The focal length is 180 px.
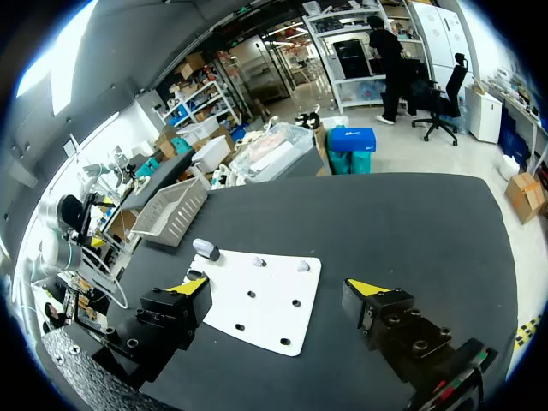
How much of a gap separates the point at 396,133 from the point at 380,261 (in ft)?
7.152

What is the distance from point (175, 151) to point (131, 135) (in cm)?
210.9

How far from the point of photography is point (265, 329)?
0.231m

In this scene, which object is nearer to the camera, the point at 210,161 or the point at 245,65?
the point at 210,161

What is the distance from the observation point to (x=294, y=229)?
0.350 metres

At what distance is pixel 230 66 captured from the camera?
2.504 meters

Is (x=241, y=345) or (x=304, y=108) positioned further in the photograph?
(x=304, y=108)

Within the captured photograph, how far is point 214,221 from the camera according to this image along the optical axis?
19.01 inches

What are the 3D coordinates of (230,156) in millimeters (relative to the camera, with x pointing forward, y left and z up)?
(1794, 497, 621)

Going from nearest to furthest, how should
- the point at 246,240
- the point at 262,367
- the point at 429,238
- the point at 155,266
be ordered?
the point at 262,367, the point at 429,238, the point at 246,240, the point at 155,266

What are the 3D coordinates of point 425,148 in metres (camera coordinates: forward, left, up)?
(1.314, -1.540, 0.692)

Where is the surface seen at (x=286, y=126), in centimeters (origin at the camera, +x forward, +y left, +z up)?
(82.5, -4.3, 44.3)

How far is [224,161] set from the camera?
5.845ft

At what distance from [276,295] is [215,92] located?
12.723 feet

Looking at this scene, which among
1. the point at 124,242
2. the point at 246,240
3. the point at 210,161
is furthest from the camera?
the point at 124,242

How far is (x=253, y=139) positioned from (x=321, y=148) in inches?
20.06

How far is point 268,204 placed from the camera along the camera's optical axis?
0.436m

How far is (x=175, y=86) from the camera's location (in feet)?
9.073

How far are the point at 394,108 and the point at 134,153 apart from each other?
558.8 cm

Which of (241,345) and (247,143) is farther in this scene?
(247,143)

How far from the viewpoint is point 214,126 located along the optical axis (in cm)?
259.1

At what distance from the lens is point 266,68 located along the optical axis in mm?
3890

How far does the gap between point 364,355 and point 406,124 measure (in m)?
2.590
